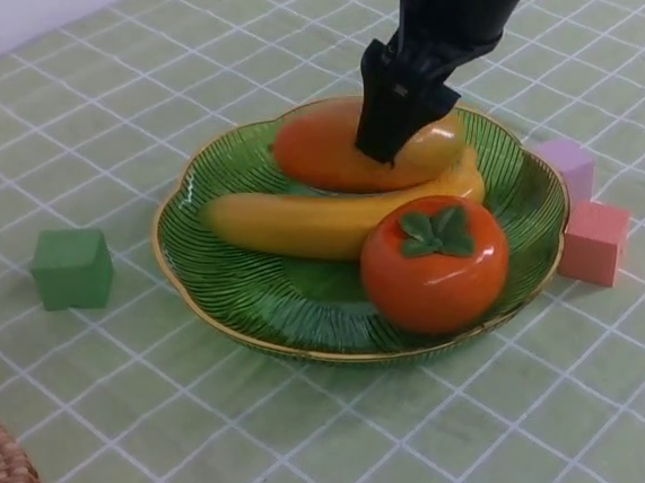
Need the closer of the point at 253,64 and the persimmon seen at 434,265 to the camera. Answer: The persimmon seen at 434,265
